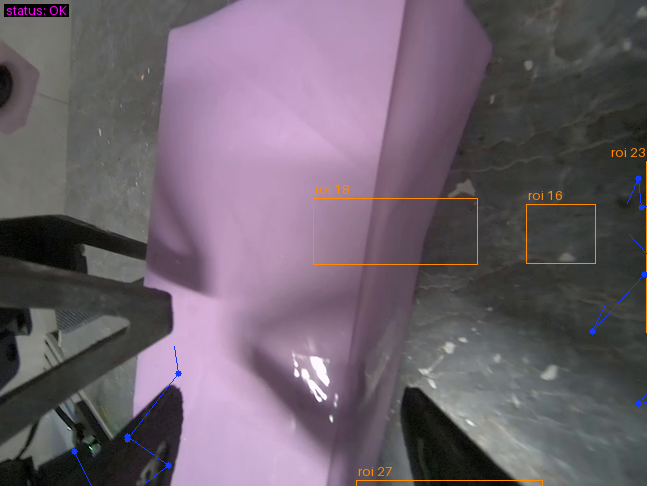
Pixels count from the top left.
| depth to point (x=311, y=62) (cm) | 8.3 |
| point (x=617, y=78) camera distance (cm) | 11.5 |
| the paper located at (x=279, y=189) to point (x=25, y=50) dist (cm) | 66.3 |
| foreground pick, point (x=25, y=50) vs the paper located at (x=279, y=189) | paper located at (x=279, y=189) |
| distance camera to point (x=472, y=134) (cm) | 13.7 |
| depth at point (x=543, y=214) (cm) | 12.5 |
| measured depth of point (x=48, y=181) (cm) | 46.8 |
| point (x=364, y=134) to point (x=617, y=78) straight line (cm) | 10.8 |
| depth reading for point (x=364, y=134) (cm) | 7.7 |
